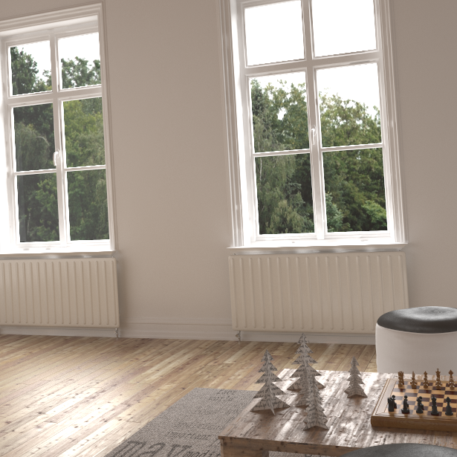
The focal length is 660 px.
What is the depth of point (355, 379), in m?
2.38
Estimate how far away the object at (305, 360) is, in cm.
252.3
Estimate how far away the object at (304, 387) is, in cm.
234.0
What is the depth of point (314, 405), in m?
2.09
